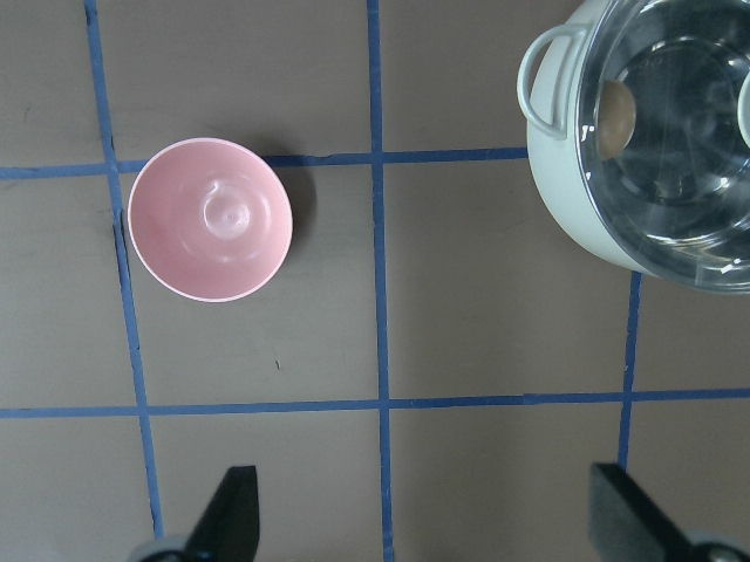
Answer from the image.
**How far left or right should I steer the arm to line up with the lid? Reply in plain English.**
To line the gripper up with the lid, it needs to move 8.8 inches right.

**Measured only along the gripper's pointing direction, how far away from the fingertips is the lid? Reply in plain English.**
The lid lies ahead of the gripper tips, along the gripper axis, by 12.0 inches.

